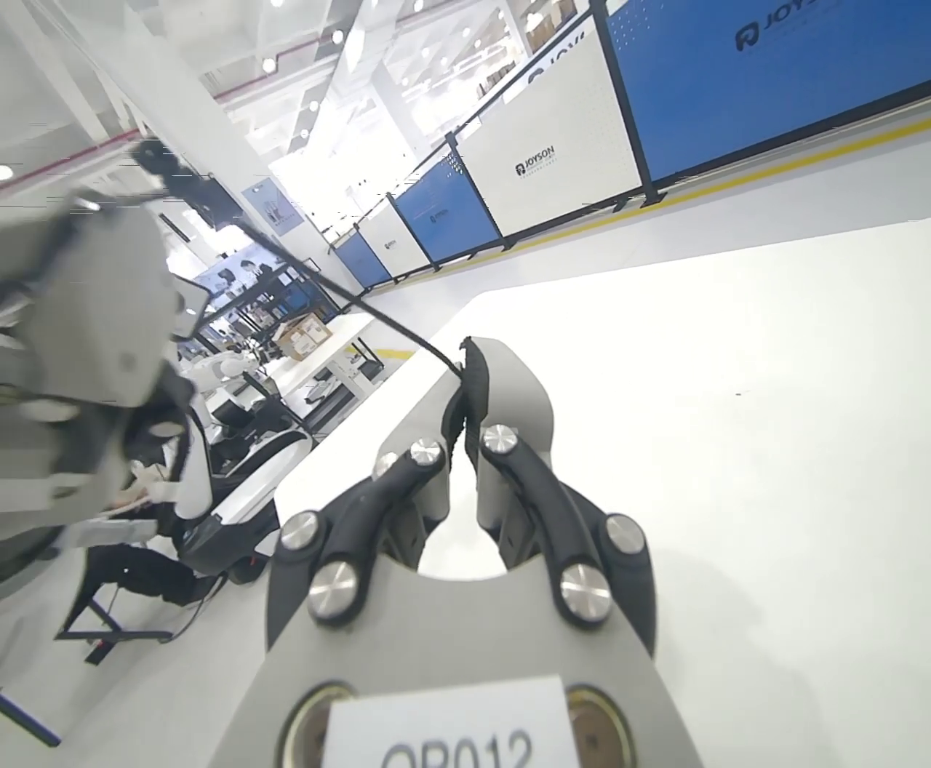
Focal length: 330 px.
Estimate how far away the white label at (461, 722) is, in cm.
4.4
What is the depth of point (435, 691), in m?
0.046
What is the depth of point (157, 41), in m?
2.646
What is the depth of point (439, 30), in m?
3.992
